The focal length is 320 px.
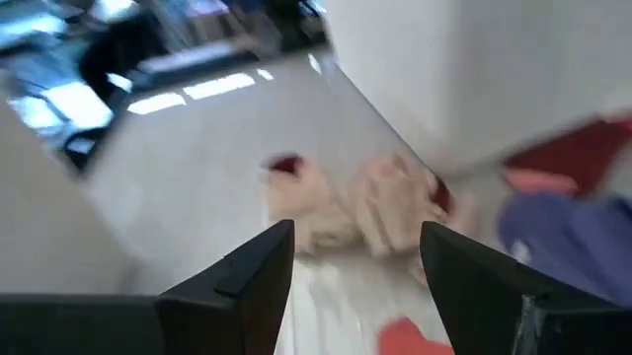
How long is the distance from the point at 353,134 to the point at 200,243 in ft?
0.761

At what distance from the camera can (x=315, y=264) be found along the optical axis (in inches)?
11.62

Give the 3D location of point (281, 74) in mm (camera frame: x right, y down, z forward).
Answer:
(-69, -203, 602)

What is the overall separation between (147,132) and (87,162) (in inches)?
4.15

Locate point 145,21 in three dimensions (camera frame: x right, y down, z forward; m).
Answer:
(-1.062, -0.991, 1.943)

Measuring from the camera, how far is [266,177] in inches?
15.65

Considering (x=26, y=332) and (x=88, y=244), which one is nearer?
(x=26, y=332)

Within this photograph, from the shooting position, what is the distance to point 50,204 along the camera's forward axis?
246 mm

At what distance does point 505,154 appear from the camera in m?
0.331

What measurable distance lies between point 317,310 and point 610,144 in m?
0.326

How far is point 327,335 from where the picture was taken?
24.6 cm

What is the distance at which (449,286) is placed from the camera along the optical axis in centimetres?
8.1

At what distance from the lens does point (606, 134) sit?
0.321 meters

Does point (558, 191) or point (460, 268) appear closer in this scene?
point (460, 268)

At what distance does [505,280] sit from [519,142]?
31.4cm

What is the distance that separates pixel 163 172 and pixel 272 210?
0.694 feet

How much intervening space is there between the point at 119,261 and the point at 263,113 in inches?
11.54

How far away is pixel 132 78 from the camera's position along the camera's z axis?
0.730 m

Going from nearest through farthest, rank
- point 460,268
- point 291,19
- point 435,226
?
point 460,268, point 435,226, point 291,19

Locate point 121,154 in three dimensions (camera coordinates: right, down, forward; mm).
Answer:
(-326, -47, 525)

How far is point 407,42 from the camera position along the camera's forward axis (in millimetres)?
265

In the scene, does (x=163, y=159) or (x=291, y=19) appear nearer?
(x=163, y=159)

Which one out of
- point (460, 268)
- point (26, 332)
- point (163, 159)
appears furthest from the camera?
point (163, 159)
